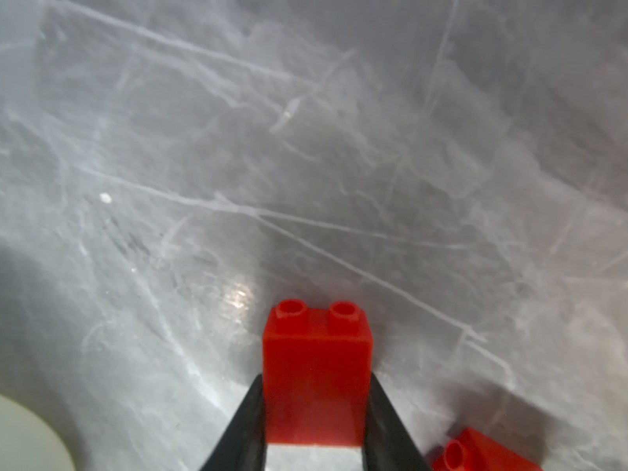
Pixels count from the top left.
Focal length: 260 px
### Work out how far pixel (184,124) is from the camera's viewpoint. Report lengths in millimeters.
The depth is 75 millimeters.

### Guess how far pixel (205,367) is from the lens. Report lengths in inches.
I'd say 3.8 inches.

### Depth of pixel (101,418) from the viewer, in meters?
Close to 0.104 meters.

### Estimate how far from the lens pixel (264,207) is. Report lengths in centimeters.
8.0 centimeters from the camera.

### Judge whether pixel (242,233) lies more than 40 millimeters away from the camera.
yes

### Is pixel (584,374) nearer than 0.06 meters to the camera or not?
no

